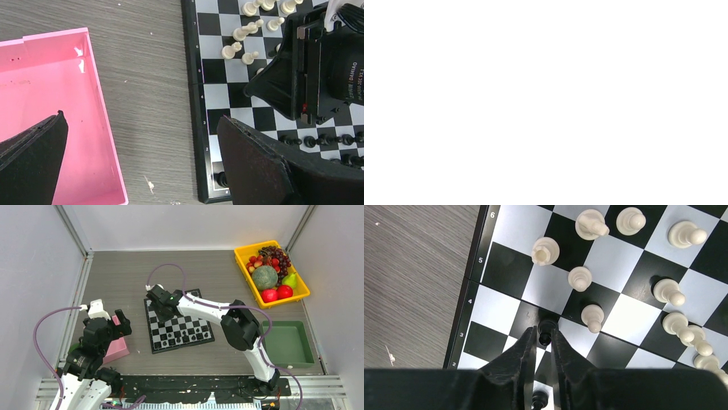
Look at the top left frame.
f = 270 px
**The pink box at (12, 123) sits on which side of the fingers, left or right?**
Left

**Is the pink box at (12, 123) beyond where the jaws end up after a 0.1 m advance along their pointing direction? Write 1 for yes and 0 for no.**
0

